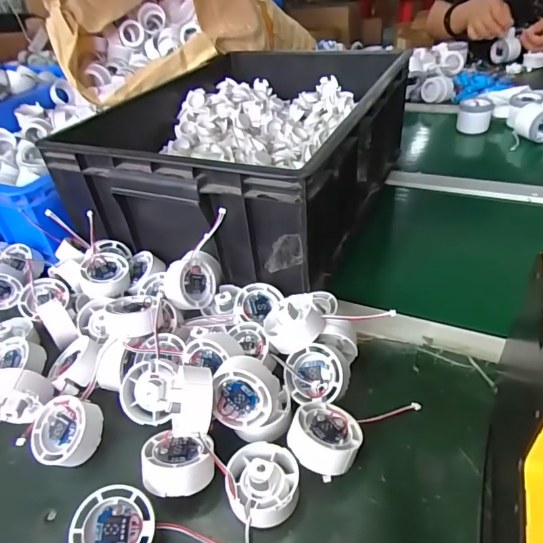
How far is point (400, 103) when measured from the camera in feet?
2.298

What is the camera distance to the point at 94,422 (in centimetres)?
36.7

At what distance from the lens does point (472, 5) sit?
1116mm

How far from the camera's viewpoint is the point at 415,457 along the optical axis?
0.344 metres

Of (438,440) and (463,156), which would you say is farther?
(463,156)

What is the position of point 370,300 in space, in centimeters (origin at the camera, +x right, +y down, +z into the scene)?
(12.4, 3.7, 54.7)

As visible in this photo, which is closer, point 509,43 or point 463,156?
point 463,156

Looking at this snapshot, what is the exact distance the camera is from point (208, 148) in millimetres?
645

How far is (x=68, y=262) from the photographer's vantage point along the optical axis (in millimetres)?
519

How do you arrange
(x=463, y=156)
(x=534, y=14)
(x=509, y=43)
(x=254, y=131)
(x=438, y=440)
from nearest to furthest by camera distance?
(x=438, y=440)
(x=254, y=131)
(x=463, y=156)
(x=509, y=43)
(x=534, y=14)

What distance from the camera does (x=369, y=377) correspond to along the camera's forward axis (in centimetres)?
41.1

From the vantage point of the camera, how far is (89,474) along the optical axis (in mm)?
384

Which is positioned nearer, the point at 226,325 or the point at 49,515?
the point at 49,515

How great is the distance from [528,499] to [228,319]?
0.299m

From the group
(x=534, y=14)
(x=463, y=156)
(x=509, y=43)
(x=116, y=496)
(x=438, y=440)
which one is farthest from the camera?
(x=534, y=14)

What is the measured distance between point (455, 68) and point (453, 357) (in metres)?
0.905

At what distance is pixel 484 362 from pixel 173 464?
0.287 meters

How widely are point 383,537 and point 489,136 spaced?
2.670 feet

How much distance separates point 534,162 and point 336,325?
657mm

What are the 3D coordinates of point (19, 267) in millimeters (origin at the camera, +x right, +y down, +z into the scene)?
(-321, -5, 557)

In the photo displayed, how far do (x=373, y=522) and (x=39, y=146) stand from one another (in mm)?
517

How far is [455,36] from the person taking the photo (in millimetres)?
1271

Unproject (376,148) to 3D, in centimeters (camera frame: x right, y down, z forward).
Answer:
(15.4, -18.1, 64.2)
